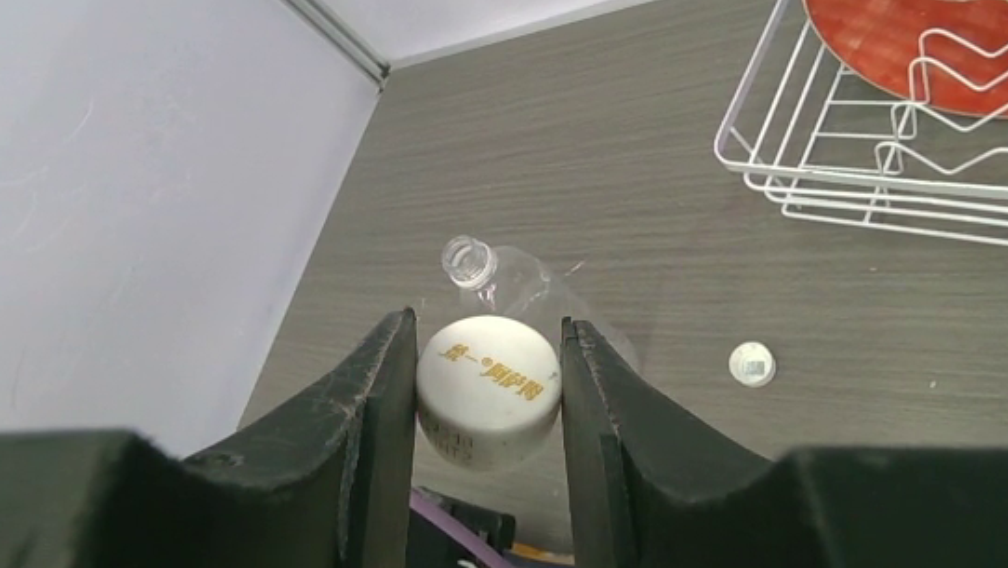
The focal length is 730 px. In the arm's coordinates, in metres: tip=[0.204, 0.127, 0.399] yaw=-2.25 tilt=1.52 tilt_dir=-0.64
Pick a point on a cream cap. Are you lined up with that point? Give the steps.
Cream cap: pixel (488, 392)
Going straight down, the gripper lands at: (493, 333)
Offset right in the picture ≈ 0.003 m
Offset up in the picture ≈ -0.017 m
Picture right, in the arm's axes = (cos(yaw), sin(yaw)) = (cos(-2.25), sin(-2.25)) = (-0.628, -0.778)
Picture up, in the arm's axes = (-sin(yaw), cos(yaw)) = (0.778, -0.628)
Move = offset right × picture right + offset up × picture up = 0.003 × (-0.628, -0.778) + (-0.017) × (0.778, -0.628) = (-0.015, 0.008) m
New position = tip + move = (0.204, 0.127) + (-0.015, 0.008) = (0.189, 0.135) m
Length of the move = √((-0.015)² + 0.008²) = 0.017 m
Lined up (within 0.02 m)? 0.017 < 0.02, so yes
